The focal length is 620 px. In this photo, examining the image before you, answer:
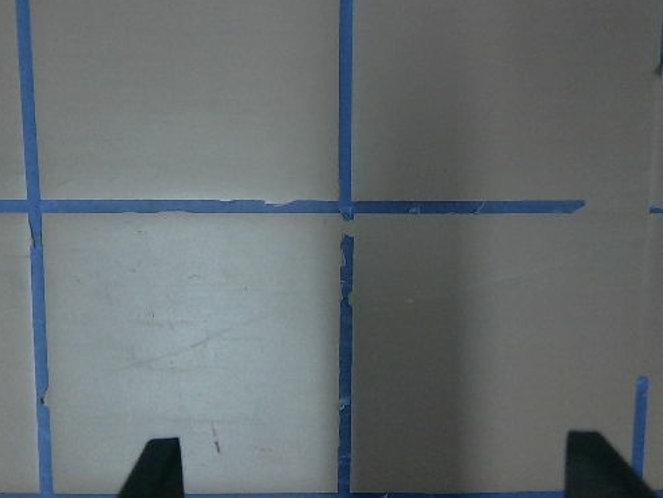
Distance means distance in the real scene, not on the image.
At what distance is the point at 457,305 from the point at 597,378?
0.431 feet

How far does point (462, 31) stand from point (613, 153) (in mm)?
151

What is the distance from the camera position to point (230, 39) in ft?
1.518

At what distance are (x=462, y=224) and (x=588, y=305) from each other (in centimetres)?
12.2

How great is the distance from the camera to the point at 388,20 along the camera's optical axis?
0.464 meters

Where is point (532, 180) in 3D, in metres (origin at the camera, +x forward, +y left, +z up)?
(0.488, -0.157, 0.054)

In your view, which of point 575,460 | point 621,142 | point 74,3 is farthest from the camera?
point 621,142

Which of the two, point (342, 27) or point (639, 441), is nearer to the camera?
point (342, 27)

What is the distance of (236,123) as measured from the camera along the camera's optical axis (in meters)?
0.474

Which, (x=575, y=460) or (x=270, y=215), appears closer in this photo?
(x=575, y=460)

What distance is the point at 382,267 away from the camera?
496 millimetres

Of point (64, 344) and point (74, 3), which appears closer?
point (74, 3)

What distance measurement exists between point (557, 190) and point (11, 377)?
45.8 cm

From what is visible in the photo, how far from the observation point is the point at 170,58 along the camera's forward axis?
1.522 ft

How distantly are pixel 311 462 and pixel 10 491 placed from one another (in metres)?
0.249

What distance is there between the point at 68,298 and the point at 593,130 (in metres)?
0.431

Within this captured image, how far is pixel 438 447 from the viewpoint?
1.711ft

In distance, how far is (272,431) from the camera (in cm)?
51.5

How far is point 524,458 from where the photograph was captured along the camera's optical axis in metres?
0.525

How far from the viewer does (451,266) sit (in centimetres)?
49.7

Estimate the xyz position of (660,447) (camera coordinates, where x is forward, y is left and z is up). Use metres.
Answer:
(0.528, -0.273, -0.164)

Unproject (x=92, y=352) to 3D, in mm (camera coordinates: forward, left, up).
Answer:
(500, 191, -83)

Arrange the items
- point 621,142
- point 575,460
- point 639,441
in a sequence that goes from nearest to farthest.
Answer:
point 575,460 → point 621,142 → point 639,441
